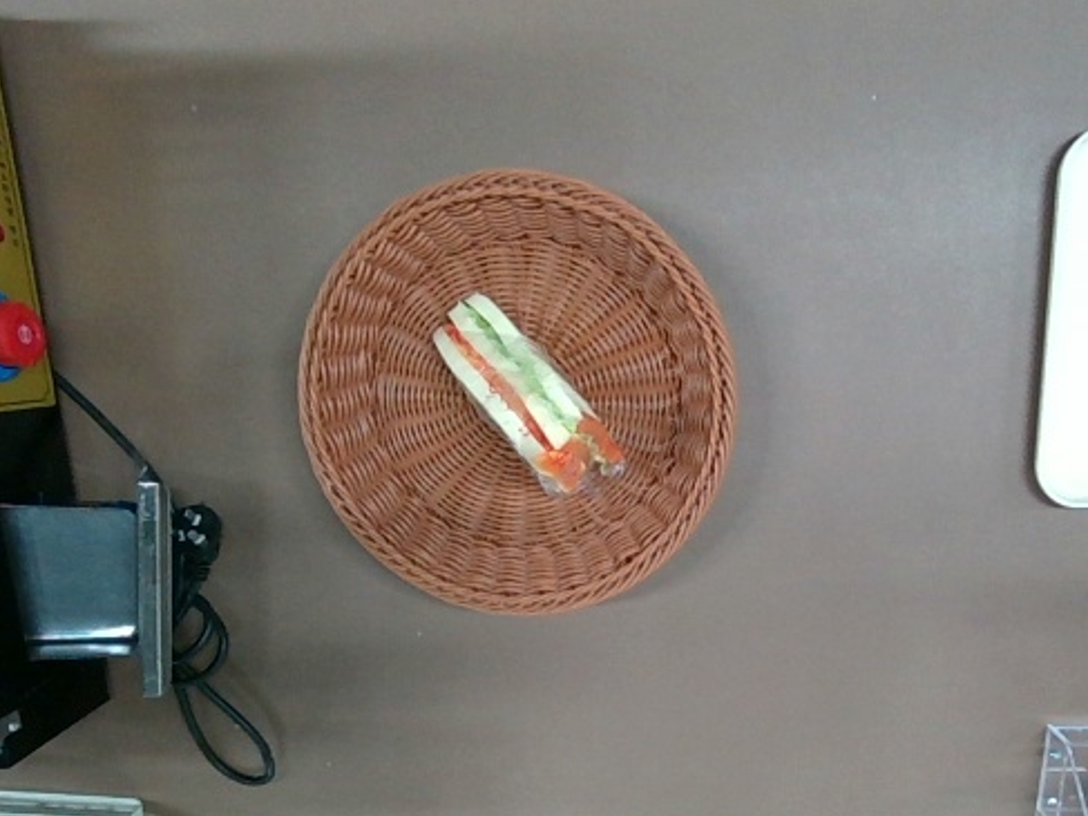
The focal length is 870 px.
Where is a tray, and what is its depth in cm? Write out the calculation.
Pixel: (416, 475)
Edges: (517, 173), (517, 613)
Apparent span = 613 - 173 = 440 px
Actual span: about 29.3 cm
Distance from the camera = focal length * actual span / apparent span = 870 * 29.3 / 440 = 57.9 cm
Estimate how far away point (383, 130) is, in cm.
59.2
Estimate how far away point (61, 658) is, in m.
0.611
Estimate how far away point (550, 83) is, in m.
0.587
